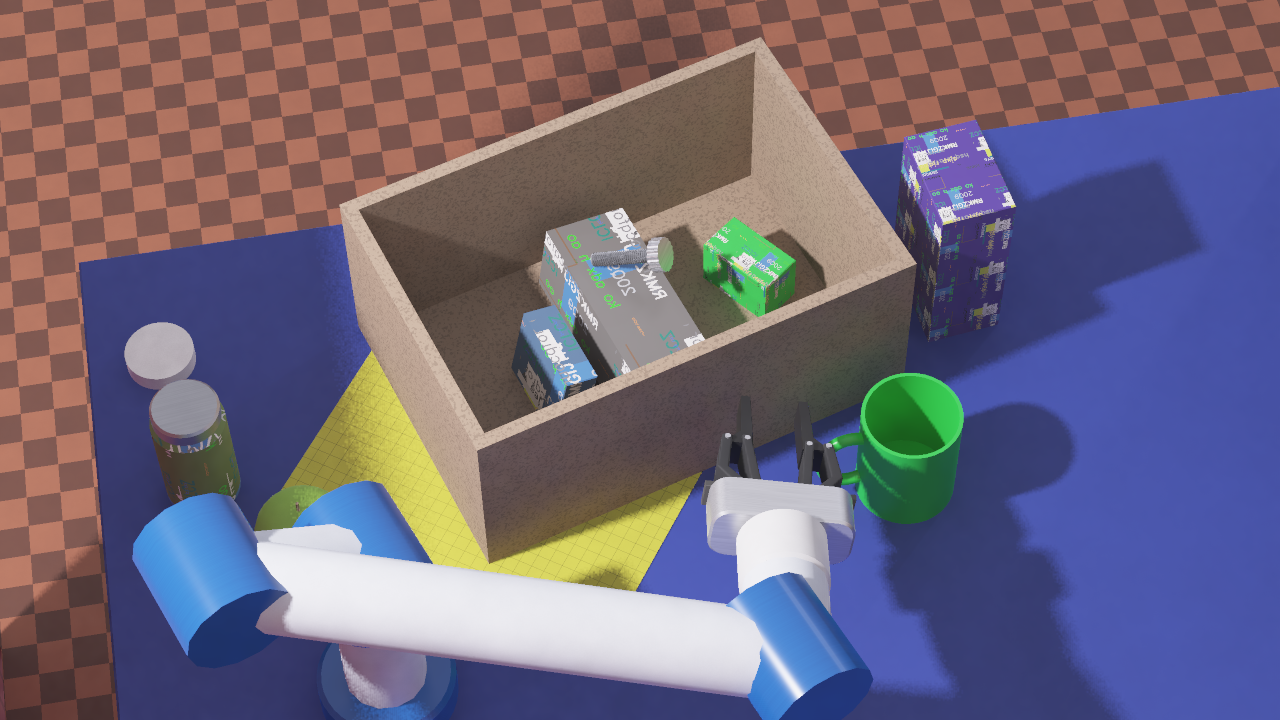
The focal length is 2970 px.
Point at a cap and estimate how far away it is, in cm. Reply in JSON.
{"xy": [160, 355], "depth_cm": 247.3}
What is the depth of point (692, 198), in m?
2.572
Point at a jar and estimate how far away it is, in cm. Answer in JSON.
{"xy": [193, 441], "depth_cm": 230.9}
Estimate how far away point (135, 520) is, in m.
2.402
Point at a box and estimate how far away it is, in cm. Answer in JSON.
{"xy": [749, 268], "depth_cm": 247.0}
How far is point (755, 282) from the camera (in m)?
2.465
